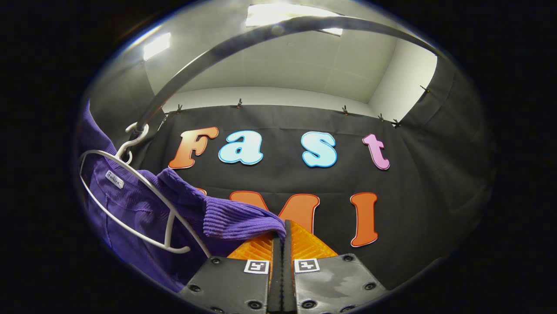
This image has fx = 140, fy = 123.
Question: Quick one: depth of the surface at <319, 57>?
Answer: Its depth is about 105.5 centimetres.

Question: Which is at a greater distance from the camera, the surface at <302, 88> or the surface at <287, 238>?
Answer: Looks like the surface at <302, 88>.

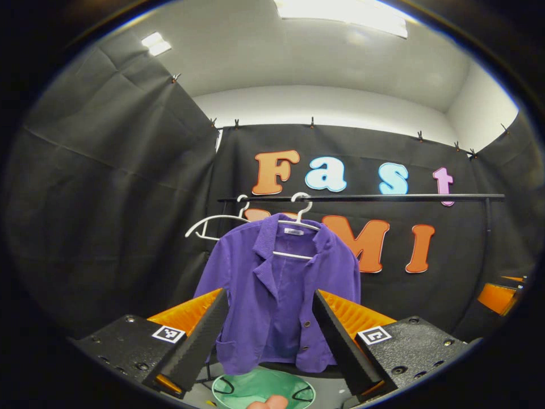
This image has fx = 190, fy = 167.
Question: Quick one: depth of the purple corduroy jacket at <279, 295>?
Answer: Its depth is about 46.1 centimetres.

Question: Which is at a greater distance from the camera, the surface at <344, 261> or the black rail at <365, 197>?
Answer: Looks like the surface at <344, 261>.

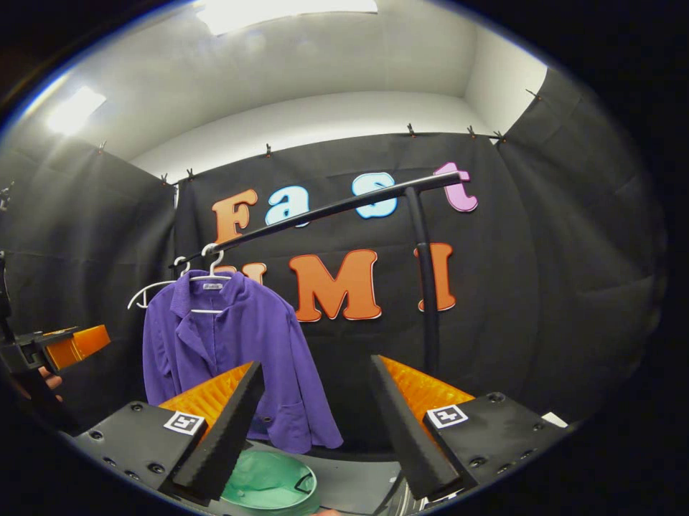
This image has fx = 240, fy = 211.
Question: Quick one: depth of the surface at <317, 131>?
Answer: Its depth is about 186.8 centimetres.

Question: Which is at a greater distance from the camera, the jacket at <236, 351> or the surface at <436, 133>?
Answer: Looks like the surface at <436, 133>.

